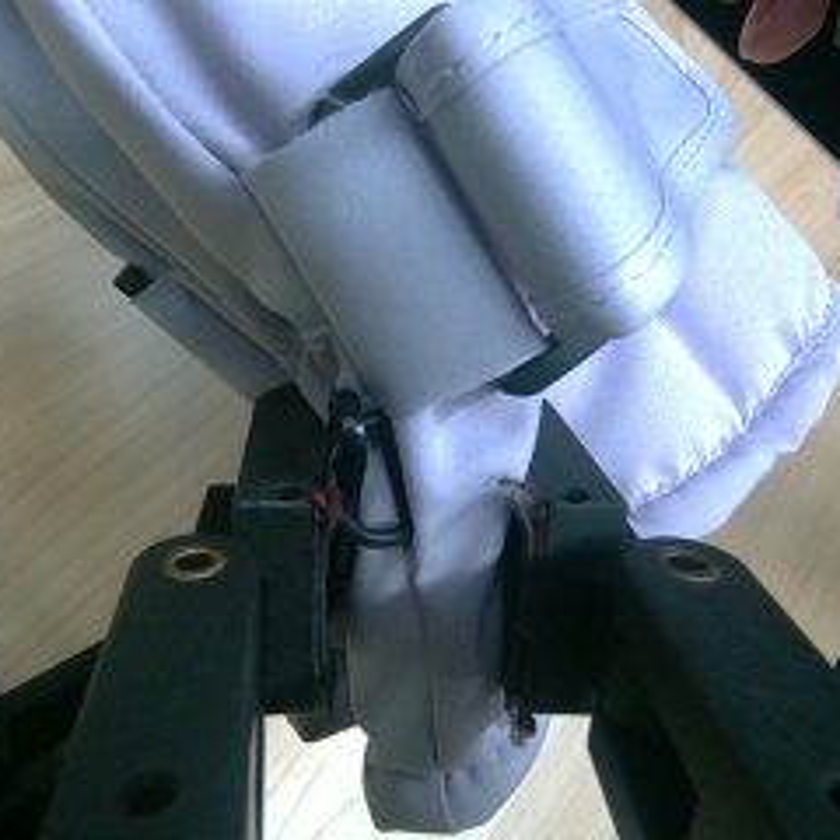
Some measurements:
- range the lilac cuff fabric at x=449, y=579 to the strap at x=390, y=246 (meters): 0.04
